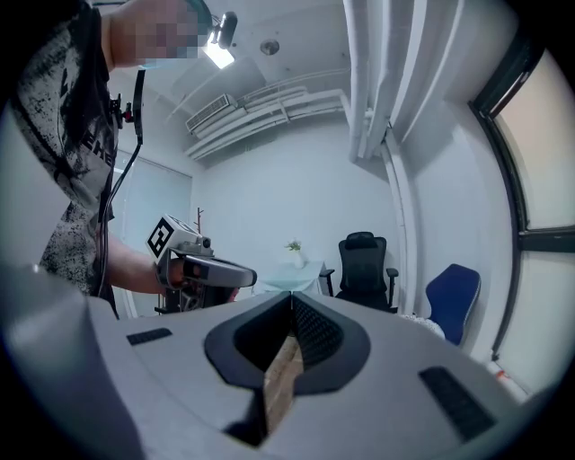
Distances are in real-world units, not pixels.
[INFO] Euclidean point [385, 164]–point [191, 172]: 317.5 centimetres
[INFO] point [385, 164]/point [296, 203] farther from lens: point [296, 203]
[INFO] sensor-to-point [398, 122] distance: 86.9 centimetres
[INFO] distant one of point [384, 244], point [191, 172]: point [191, 172]
[INFO] estimated 3D distance, point [398, 122] to point [384, 244]: 122.6 centimetres
[INFO] depth reading for point [192, 305]: 16.1 centimetres
[INFO] point [324, 309] depth: 7.2 centimetres
